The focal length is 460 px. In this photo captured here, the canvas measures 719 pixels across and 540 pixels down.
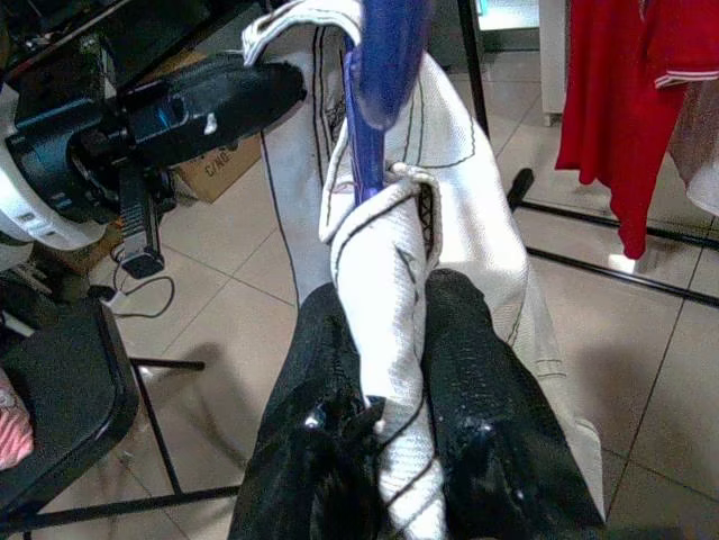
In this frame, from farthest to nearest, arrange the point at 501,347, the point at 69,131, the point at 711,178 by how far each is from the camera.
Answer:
the point at 711,178 > the point at 69,131 > the point at 501,347

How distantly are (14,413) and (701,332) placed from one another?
1.25 meters

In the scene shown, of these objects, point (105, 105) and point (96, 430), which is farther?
point (96, 430)

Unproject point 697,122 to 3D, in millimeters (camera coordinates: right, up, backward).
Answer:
(500, 212, -669)

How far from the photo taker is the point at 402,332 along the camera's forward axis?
0.07m

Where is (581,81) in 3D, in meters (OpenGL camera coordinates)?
(0.390, 0.325, -0.796)

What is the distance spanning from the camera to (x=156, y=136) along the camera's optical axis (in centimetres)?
17.1

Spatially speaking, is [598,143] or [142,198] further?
[598,143]

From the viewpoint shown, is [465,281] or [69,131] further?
[69,131]

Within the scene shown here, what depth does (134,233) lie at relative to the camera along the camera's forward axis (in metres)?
0.16

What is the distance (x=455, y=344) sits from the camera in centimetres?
6.2

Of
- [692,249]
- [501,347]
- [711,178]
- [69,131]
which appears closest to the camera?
[501,347]

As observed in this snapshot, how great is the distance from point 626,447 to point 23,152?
93.7 cm

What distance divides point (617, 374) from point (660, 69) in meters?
0.56

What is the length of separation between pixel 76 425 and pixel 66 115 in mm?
743

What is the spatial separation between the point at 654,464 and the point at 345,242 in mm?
928

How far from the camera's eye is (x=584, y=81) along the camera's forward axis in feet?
2.59

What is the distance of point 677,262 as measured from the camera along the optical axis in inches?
37.22

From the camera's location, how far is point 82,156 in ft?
0.55

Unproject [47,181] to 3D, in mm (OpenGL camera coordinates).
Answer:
(-115, 30, -163)

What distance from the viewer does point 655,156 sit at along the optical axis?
64.9 centimetres

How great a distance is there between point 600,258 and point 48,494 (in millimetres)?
1123

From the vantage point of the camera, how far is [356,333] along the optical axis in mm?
67
